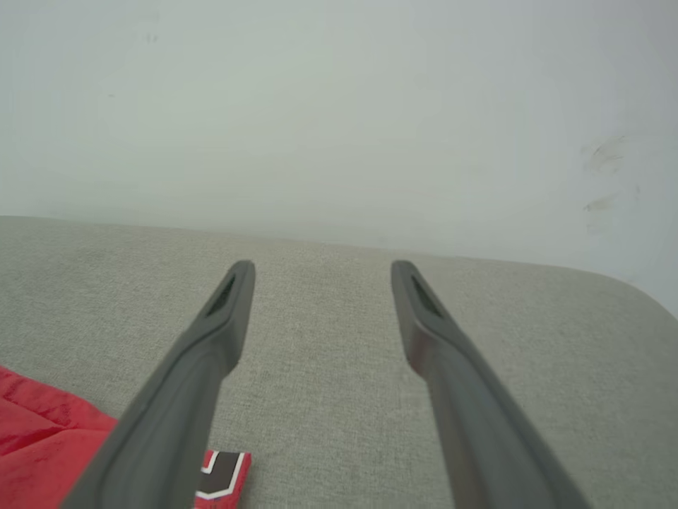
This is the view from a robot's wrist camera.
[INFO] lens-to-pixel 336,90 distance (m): 0.54
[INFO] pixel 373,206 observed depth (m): 0.63
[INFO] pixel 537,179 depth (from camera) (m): 0.57
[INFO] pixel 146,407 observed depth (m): 0.06
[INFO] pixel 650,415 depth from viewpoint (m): 0.27
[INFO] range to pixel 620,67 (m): 0.48
